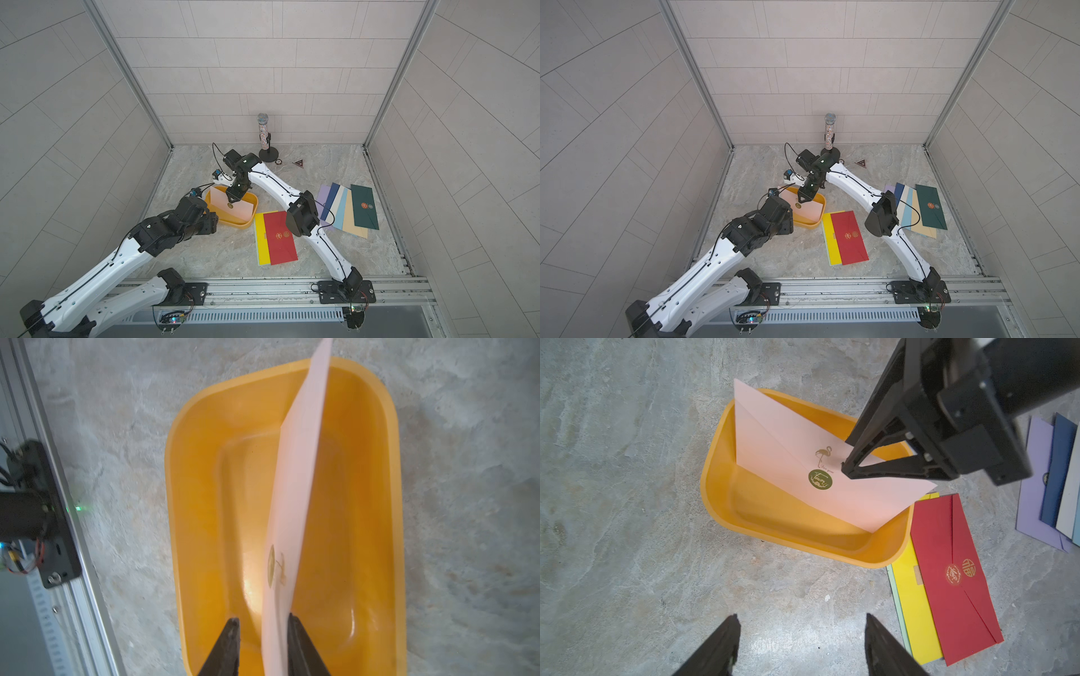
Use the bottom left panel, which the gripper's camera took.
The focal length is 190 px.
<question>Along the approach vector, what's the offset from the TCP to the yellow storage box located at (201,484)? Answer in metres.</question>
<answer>0.128</answer>
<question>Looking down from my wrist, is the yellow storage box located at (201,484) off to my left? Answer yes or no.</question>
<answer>yes</answer>
